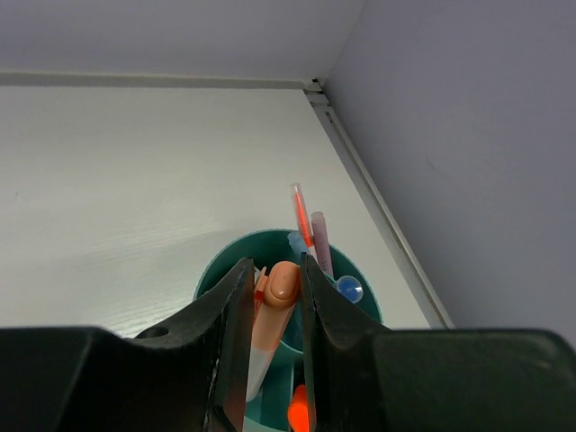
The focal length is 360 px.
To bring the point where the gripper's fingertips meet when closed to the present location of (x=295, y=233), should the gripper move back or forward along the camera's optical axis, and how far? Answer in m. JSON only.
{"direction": "forward", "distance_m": 0.128}

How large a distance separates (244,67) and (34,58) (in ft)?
0.883

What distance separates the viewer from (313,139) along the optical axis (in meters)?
0.516

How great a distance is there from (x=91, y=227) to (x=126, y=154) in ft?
0.324

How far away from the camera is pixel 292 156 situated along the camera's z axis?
48.4 cm

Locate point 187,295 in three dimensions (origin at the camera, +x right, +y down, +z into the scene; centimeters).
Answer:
(-9.6, 7.2, 33.4)

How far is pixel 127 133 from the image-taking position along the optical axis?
410 millimetres

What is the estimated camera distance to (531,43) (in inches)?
13.51

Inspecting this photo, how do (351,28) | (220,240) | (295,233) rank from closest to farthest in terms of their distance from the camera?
(295,233) → (220,240) → (351,28)

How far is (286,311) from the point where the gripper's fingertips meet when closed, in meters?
0.020

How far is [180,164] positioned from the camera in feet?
1.355

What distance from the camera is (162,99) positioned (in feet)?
1.503

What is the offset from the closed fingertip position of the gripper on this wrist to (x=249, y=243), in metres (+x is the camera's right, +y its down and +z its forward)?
(-0.027, 0.001, 0.141)

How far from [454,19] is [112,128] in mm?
415

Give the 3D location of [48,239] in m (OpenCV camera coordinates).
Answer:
(-0.218, 0.019, 0.317)

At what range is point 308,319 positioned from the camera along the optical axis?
0.086 metres

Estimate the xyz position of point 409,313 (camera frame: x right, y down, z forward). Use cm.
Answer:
(13.8, 10.9, 40.8)

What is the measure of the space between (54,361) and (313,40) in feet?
1.967

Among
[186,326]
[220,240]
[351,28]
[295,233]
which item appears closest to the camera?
[186,326]

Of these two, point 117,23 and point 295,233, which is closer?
point 295,233

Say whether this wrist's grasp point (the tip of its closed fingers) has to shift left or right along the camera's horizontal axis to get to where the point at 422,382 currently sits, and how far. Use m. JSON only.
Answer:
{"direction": "right", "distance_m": 0.017}

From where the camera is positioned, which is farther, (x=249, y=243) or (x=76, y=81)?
(x=76, y=81)

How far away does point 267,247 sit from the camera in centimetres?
30.2

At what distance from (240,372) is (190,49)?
49.3cm

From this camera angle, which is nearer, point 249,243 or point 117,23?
point 249,243

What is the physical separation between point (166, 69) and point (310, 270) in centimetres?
47.4

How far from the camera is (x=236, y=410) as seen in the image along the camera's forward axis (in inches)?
3.59
